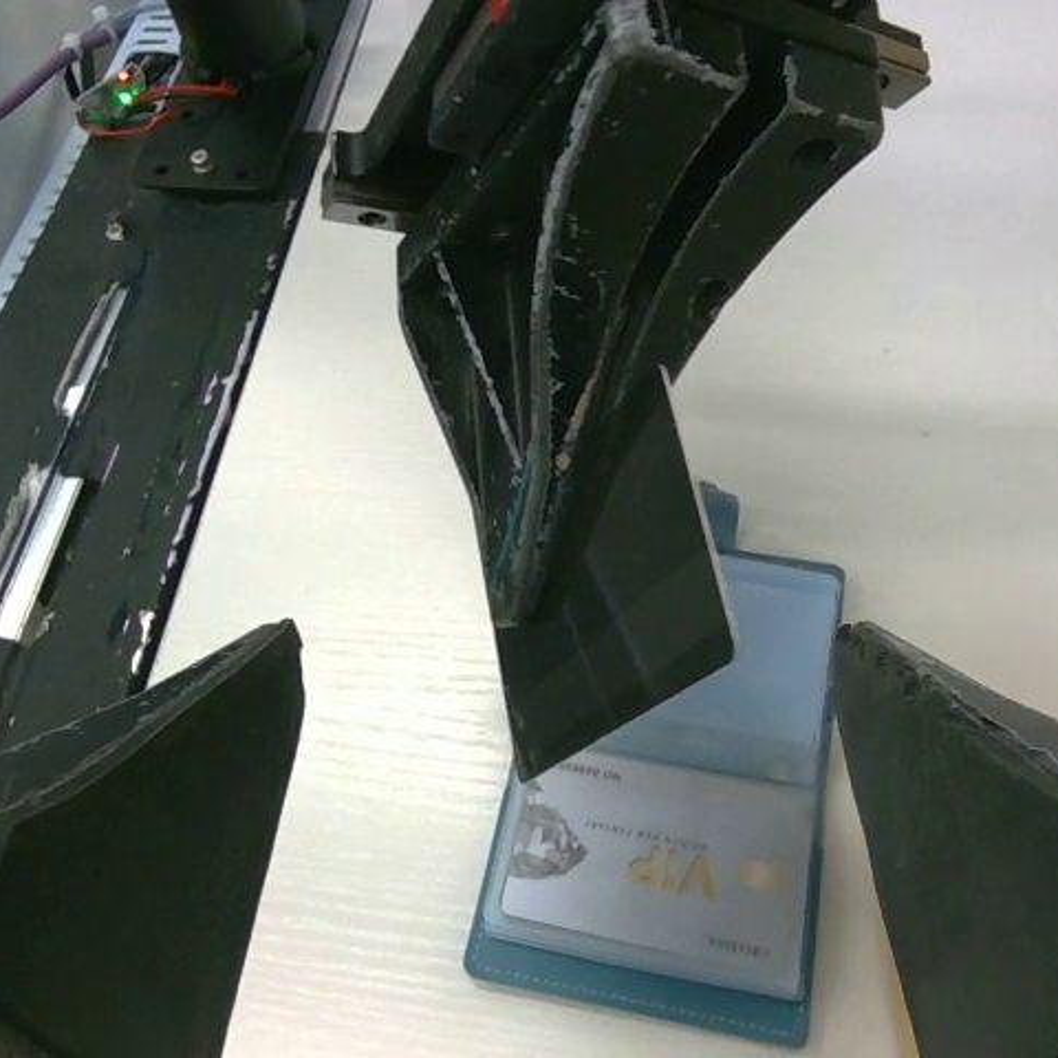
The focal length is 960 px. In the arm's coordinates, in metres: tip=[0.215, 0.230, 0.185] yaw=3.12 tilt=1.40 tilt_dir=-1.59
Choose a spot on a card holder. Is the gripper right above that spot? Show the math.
Card holder: pixel (646, 909)
Going straight down, the gripper lands at: (568, 729)
Gap right in the image ~ 0.021 m
Gap up in the image ~ -0.019 m
Image right, in the arm's axes = (cos(yaw), sin(yaw)) = (cos(3.12), sin(3.12)) = (-1.000, 0.022)
Image up, in the arm's axes = (-sin(yaw), cos(yaw)) = (-0.022, -1.000)
Move = gap right * image right + gap up * image up = 0.021 * (-1.000, 0.022) + (-0.019) * (-0.022, -1.000) = (-0.021, 0.019) m
Goal = tip + move = (0.215, 0.230) + (-0.021, 0.019) = (0.194, 0.249) m
Distance to move = sqrt((-0.021)**2 + 0.019**2) = 0.028 m
Lined up (within 0.02 m)? 0.028 >= 0.02, so no
